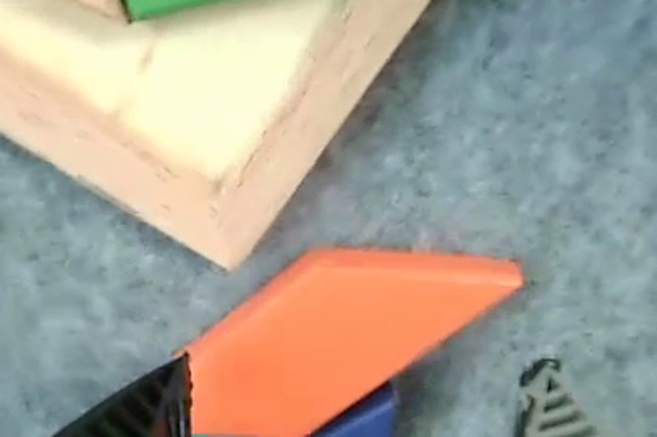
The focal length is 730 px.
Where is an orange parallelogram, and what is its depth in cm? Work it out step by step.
Location: (347, 318)
Endpoints: (296, 263), (380, 382)
Size in pixels = sqrt((380 - 296)**2 + (382 - 263)**2) = 146 px
Physical size ~ 2.6 cm
Depth = focal length * physical size / size in pixels = 730 * 2.6 / 146 = 13.0 cm
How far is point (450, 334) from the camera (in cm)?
13.8
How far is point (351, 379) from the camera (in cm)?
13.2
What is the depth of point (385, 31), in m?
0.112
